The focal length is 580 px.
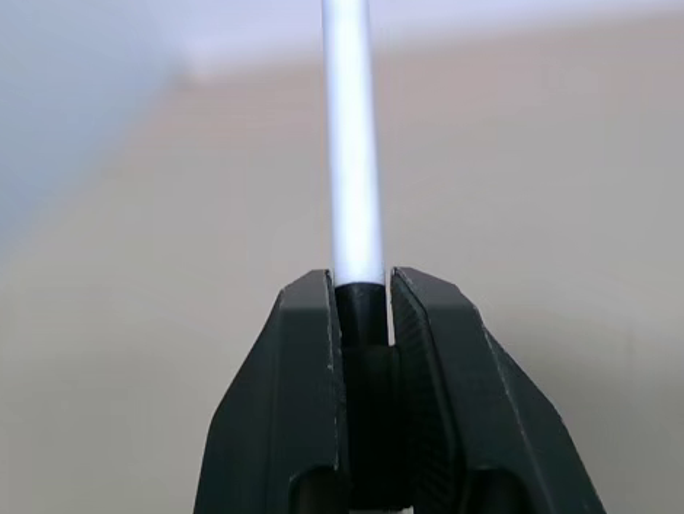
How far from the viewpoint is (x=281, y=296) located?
8.5 cm

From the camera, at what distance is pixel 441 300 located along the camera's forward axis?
0.08m

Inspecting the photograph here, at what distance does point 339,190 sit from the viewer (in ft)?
0.35

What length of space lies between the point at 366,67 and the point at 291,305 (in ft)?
0.19

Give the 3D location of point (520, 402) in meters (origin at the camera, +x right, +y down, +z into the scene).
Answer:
(0.020, 0.017, 0.067)

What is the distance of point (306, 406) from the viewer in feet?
0.21

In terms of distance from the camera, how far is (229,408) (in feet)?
0.22

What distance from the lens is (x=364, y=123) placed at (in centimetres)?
11.0

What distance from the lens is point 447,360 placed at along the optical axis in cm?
6.9

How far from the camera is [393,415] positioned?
0.08 meters

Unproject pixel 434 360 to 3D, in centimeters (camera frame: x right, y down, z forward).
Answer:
(1.1, 1.2, 7.0)

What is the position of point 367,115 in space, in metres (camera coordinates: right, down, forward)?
(0.005, -0.027, 0.111)

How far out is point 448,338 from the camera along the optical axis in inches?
2.86
